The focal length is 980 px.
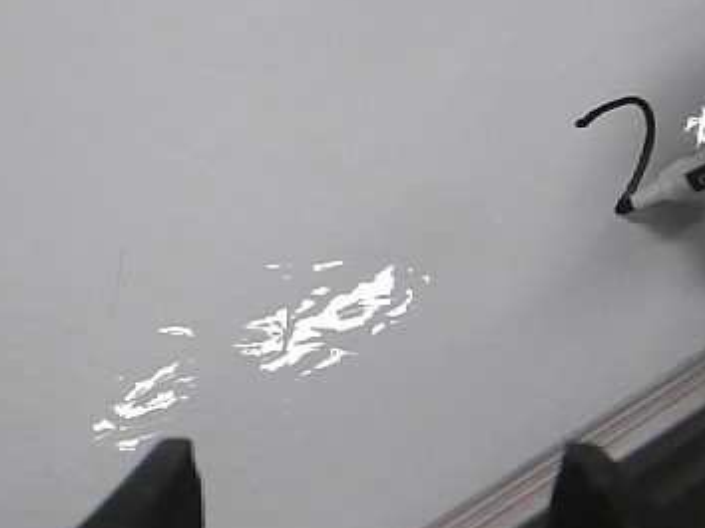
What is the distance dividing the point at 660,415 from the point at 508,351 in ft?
0.21

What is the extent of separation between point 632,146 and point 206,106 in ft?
0.54

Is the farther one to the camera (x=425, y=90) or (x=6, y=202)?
(x=425, y=90)

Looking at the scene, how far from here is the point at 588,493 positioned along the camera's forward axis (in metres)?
0.10

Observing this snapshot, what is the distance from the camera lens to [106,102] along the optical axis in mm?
326

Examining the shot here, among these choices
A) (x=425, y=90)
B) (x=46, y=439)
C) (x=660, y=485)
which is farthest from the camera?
(x=660, y=485)

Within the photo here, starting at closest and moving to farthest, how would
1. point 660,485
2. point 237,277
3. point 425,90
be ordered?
point 237,277
point 425,90
point 660,485

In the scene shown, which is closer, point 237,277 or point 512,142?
point 237,277

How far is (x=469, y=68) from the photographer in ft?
1.19

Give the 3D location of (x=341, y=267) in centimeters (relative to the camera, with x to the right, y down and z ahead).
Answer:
(-0.4, 0.1, 34.4)

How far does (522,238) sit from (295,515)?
128mm

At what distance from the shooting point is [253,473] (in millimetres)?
328

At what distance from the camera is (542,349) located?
0.36 metres

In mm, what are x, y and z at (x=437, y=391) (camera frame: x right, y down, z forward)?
(30, 45, 349)

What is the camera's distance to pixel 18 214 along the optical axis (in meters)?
0.32

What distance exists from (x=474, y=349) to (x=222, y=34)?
5.62 inches

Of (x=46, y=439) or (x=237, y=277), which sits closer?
(x=46, y=439)

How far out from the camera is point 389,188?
35.1 cm

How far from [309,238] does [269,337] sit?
0.122 feet

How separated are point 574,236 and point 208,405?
150 mm

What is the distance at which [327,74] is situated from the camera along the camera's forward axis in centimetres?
34.8

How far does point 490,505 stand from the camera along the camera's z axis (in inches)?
13.69

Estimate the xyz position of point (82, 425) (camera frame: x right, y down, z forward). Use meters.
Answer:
(-0.085, 0.051, 0.314)
